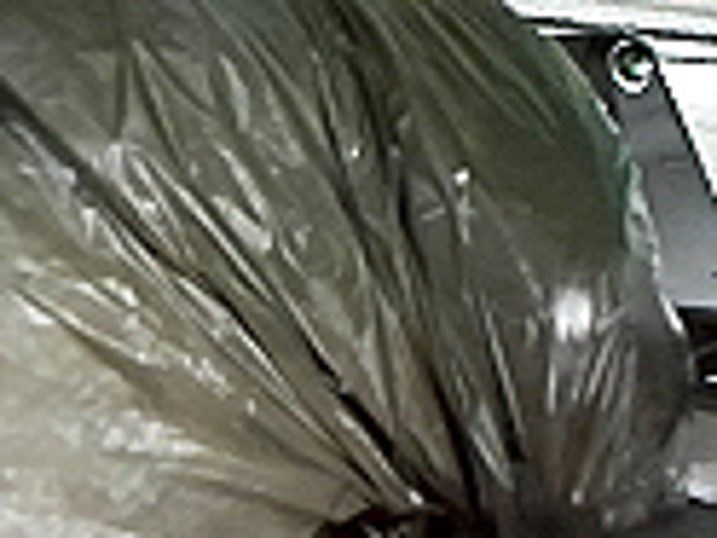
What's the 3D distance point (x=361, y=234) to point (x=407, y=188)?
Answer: roughly 17 mm
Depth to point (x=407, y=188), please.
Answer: roughly 136 mm
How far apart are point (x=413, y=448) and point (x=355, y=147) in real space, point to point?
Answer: roughly 79 mm
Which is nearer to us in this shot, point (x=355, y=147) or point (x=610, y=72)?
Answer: point (x=355, y=147)
